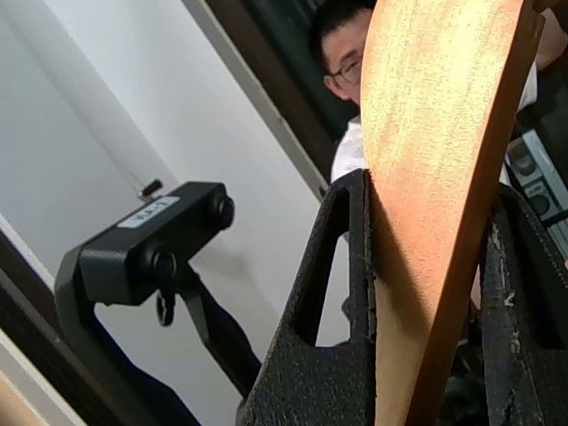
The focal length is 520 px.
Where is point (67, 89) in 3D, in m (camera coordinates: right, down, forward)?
(-0.485, -0.283, 1.290)

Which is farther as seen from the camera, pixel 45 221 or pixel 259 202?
pixel 259 202

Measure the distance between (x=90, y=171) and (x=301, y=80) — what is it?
555mm

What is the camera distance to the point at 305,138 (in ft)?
4.656

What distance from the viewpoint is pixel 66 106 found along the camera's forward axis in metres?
1.267

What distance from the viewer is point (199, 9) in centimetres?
133.6

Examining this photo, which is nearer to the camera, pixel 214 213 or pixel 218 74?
pixel 214 213

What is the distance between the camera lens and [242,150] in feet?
4.566

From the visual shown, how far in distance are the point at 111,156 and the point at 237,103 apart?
1.047 ft

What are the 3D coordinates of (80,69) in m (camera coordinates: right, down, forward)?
(-0.478, -0.345, 1.353)

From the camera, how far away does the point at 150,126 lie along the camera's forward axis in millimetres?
1420

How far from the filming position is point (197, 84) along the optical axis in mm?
1359

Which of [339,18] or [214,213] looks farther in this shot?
[339,18]

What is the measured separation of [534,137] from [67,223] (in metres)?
1.105

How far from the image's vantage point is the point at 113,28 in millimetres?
1353

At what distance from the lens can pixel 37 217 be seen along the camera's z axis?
1.100 m

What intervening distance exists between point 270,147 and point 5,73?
0.577m

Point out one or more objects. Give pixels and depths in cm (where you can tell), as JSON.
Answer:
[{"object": "hanger", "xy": [440, 115]}, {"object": "person", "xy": [344, 58], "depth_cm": 99.5}]
